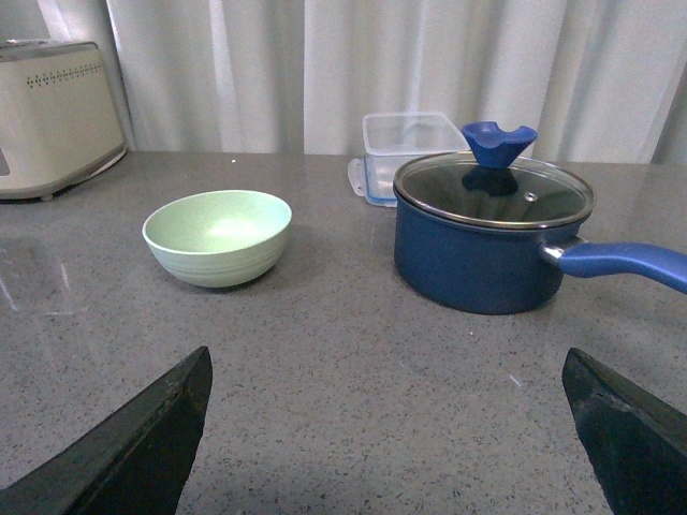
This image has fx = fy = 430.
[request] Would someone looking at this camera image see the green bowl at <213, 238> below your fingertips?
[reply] no
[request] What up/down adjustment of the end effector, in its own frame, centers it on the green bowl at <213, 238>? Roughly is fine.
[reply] down 13cm
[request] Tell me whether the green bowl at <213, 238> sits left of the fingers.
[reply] yes
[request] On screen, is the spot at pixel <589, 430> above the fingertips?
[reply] no
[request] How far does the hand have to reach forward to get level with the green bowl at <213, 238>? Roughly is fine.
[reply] 32cm
